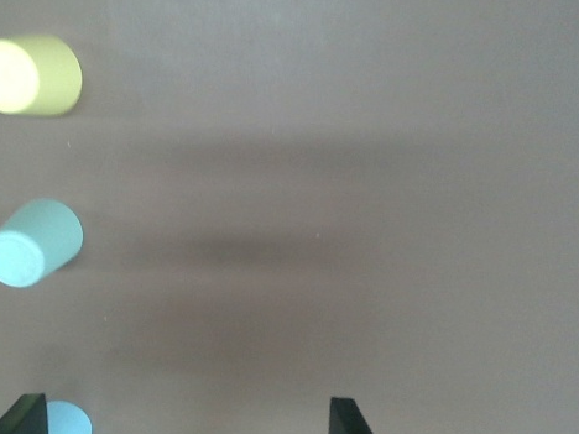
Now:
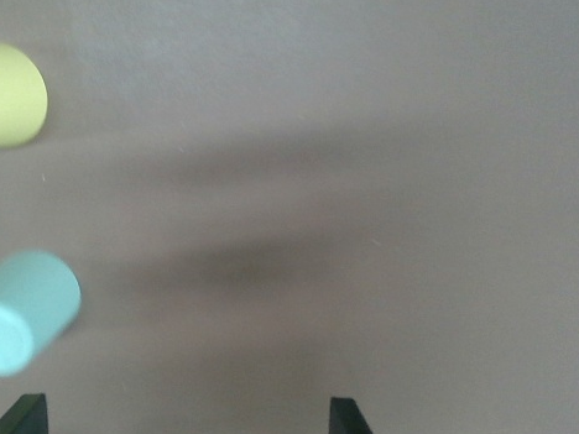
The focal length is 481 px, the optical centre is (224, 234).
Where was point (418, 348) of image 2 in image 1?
[341, 324]
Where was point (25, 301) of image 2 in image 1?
[43, 236]
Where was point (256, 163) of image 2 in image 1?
[235, 159]
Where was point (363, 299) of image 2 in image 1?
[303, 278]
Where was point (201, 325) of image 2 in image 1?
[173, 279]
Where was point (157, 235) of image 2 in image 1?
[150, 203]
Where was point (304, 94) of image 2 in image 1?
[279, 112]
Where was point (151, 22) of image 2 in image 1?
[170, 39]
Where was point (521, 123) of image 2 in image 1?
[442, 161]
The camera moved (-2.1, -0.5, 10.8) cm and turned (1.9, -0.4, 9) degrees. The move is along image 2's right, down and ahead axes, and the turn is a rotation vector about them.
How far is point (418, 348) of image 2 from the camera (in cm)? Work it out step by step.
Match in image 1: (341, 324)
Lens distortion: small
Without the rotation = (341, 324) rotated by (-1.9, 0.4, -9) degrees = (359, 321)
Parallax in x = 359 - 418 = -59 px
Pixels from centre = 359 - 224 = 135 px
Depth = (focal length * move right - pixels from centre * move ahead) / parallax = (481 * (-2.1) - 135 * 10.8) / (-59) = (-1010.1 - 1458) / (-59) = -2468.1 / (-59) = 41.8 cm
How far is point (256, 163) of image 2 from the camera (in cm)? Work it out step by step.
Match in image 1: (235, 159)
Lens distortion: small
Without the rotation = (235, 159) rotated by (-1.9, 0.4, -9) degrees = (228, 174)
Parallax in x = 228 - 256 = -28 px
Pixels from centre = 228 - 224 = 4 px
Depth = (focal length * move right - pixels from centre * move ahead) / parallax = (481 * (-2.1) - 4 * 10.8) / (-28) = (-1010.1 - 43.2) / (-28) = -1053.3 / (-28) = 37.6 cm
